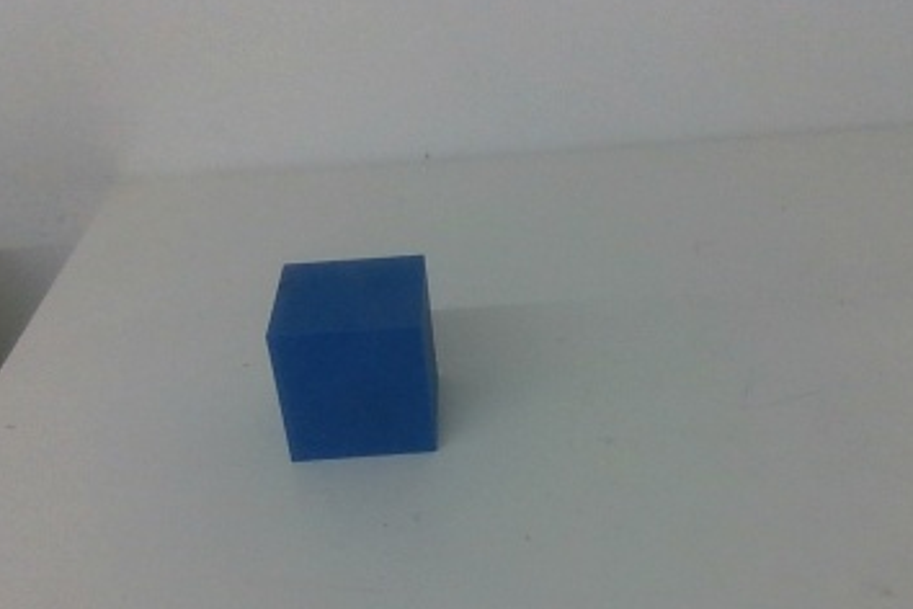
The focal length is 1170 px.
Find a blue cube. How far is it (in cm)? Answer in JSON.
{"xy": [349, 331], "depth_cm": 36.7}
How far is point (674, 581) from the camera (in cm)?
33.6
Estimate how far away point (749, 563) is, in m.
0.341
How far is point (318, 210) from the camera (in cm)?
58.1
